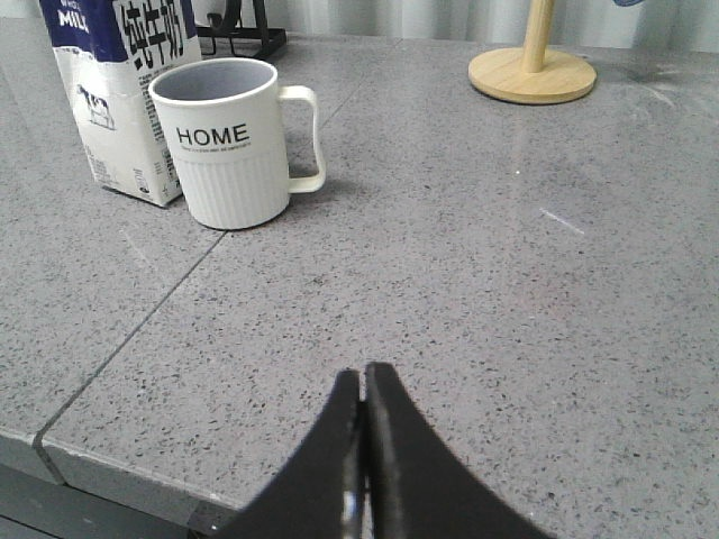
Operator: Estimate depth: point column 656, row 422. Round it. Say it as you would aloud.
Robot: twenty-six centimetres
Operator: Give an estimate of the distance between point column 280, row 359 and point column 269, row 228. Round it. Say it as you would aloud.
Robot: twelve centimetres
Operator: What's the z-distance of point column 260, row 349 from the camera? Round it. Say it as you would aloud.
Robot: thirty centimetres
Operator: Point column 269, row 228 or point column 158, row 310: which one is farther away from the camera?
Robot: point column 269, row 228
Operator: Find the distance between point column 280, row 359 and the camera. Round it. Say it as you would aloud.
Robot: thirty centimetres
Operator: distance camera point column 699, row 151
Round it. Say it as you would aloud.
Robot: forty-five centimetres
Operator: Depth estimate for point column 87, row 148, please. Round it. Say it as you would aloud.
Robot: forty-two centimetres
